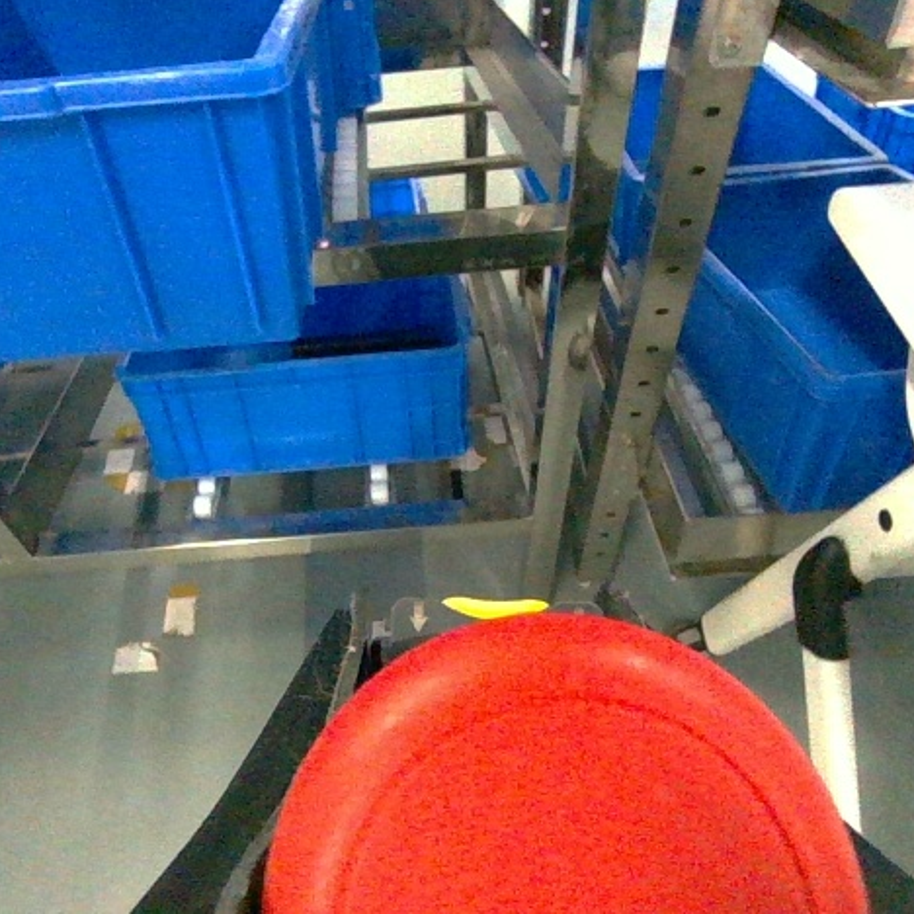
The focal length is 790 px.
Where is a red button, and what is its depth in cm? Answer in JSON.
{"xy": [565, 778], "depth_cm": 6.0}
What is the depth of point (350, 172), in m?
0.768
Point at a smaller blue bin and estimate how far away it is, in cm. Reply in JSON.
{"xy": [293, 405], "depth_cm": 95.9}
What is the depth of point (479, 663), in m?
0.064
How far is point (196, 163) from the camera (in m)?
0.432
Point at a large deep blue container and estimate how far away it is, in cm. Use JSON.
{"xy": [38, 170], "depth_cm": 43.1}
